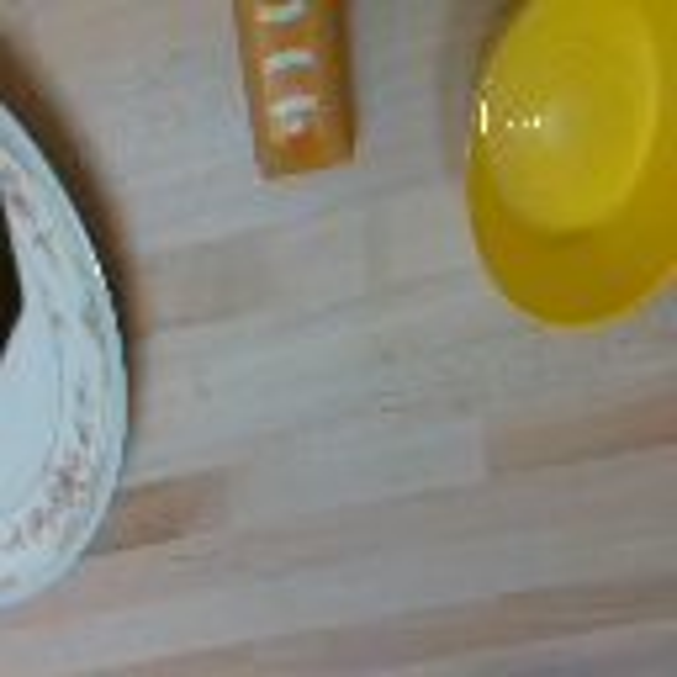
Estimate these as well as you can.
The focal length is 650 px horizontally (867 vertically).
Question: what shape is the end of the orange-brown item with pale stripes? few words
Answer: blunt, roughly squared off

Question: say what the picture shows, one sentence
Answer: A wooden surface with part of a white floral-patterned plate on the left, an orange-brown item with pale stripes at the top, and a shiny yellow dish at the upper right.

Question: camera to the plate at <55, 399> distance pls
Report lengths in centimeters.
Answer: 37.1 cm.

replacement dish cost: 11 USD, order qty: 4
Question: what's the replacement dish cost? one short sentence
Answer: The replacement dish costs 11 USD.

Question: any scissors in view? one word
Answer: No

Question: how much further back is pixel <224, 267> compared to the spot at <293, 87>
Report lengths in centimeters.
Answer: 4.9 cm.

